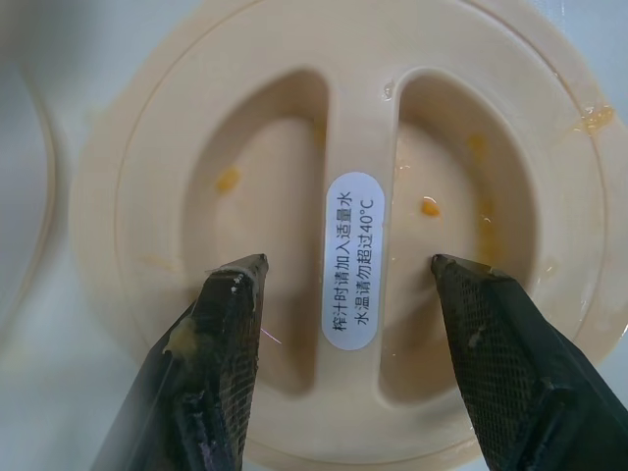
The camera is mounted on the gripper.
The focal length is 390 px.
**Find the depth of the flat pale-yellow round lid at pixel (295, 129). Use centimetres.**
about 9.8 cm

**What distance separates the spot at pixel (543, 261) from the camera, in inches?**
about 3.3 in

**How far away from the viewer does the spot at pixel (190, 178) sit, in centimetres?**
about 9.0 cm

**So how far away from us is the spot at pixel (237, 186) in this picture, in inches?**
about 4.0 in

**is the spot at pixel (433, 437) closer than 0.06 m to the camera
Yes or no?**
no

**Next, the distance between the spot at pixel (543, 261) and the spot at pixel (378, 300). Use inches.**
about 1.5 in

